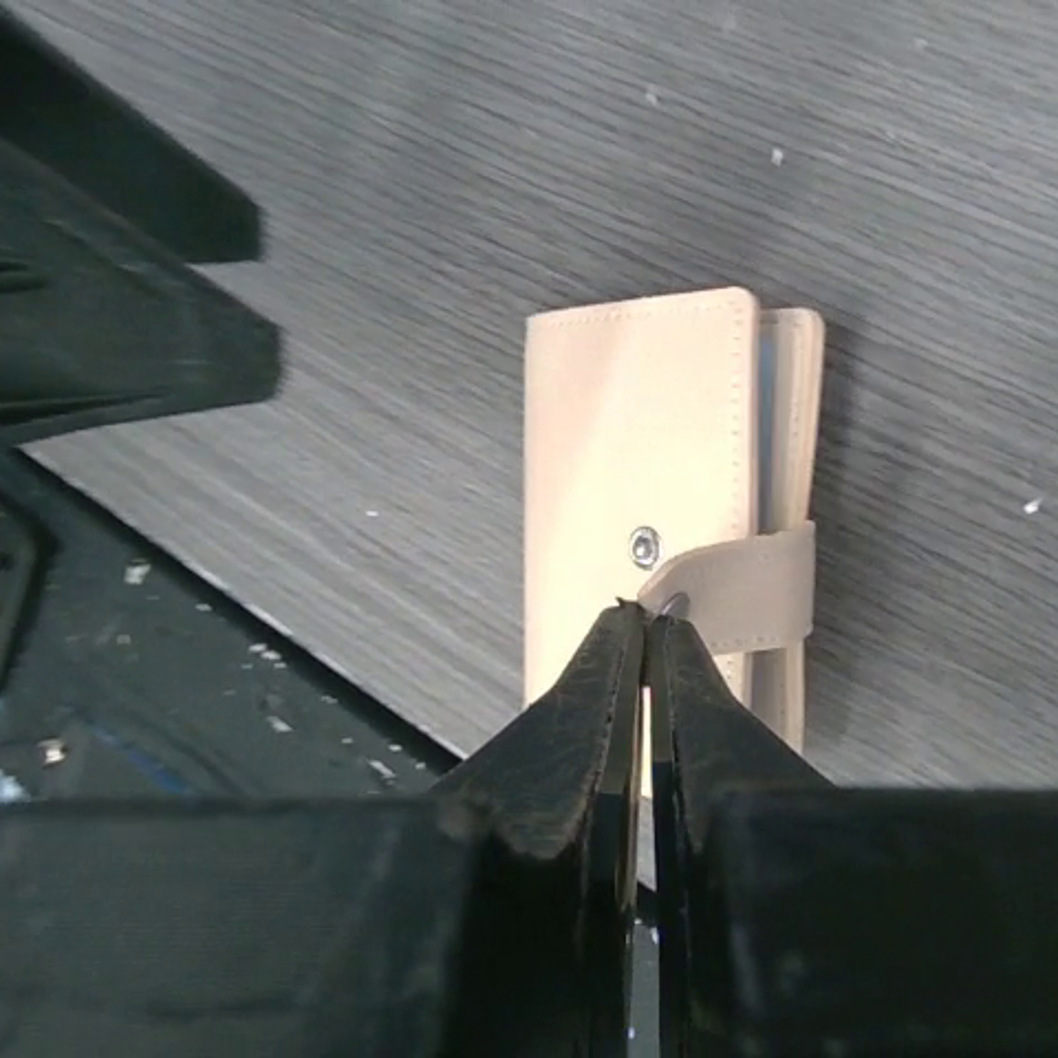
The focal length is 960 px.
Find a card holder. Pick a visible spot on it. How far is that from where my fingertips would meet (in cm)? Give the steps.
Where the fingertips would meet: pixel (642, 641), depth ≈ 14.9 cm
Card holder: pixel (673, 380), depth ≈ 18.6 cm
Ahead = object depth − fingertip depth = 18.6 − 14.9 = 3.7 cm
Right of the fingertips ≈ 0.5 cm
Down from the fingertips ≈ -4.7 cm
Total distance = √(ahead² + right² + down²) = √(3.7² + 0.5² + (-4.7)²) = 6.0 cm
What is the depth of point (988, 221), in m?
0.197
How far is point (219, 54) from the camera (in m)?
0.267
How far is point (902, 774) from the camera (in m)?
0.214
